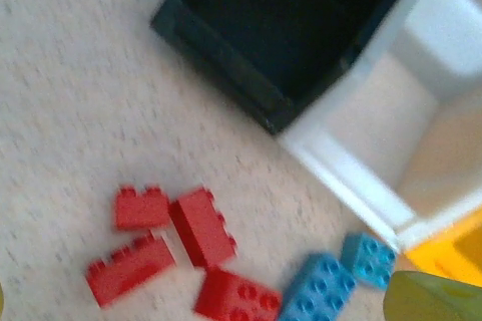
Against the red bricks at pixel (201, 227), is the blue bricks at pixel (315, 302) positioned right or left in this shot?

right

Tell me whether the red bricks at pixel (201, 227) needs to go down or up in the image to reach the blue bricks at pixel (315, 302).

down

Would the fingertips stop short of the red bricks at pixel (201, 227) with the gripper advancing 57mm? Return a boolean.

true

